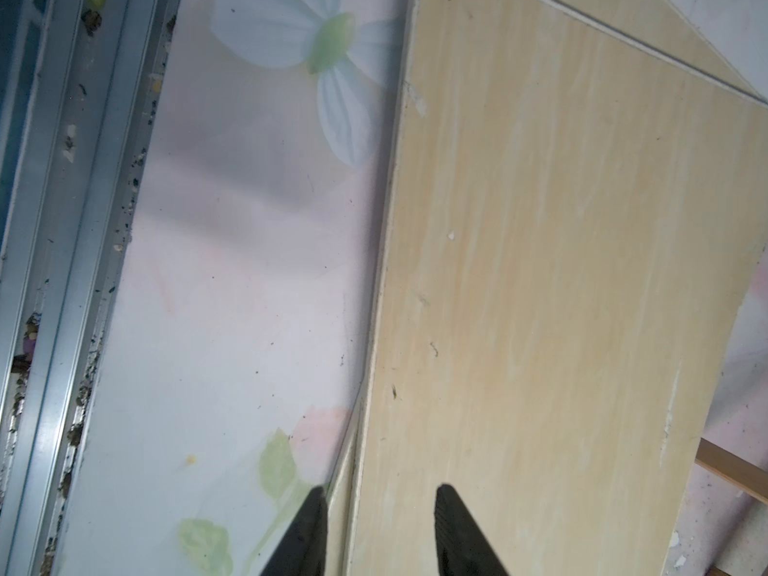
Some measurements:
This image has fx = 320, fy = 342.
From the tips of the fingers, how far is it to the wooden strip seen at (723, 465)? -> roughly 348 mm
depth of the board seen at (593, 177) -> The depth is 207 mm.
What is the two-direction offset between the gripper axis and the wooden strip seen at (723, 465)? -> Move the gripper 289 mm to the right and 147 mm down.
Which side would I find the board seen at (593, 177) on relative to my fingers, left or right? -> Right, that's it.
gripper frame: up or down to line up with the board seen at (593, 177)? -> In the gripper frame, the vertical direction toward the board seen at (593, 177) is up.
